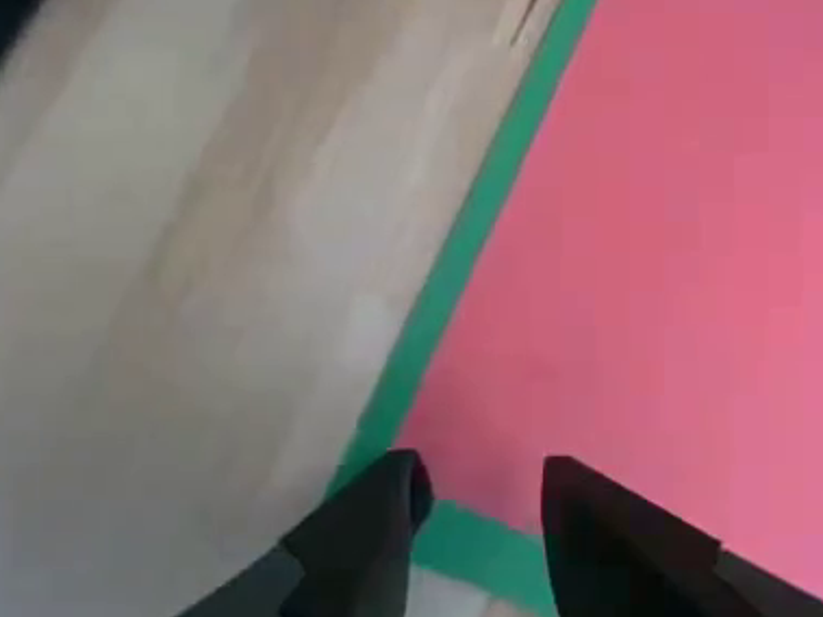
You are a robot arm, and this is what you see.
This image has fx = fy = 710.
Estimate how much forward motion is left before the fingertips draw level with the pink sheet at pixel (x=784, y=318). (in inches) 1 in.
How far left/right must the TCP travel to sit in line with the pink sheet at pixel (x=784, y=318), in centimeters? 6 cm to the right.
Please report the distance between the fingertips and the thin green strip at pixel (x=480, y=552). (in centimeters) 1 cm.
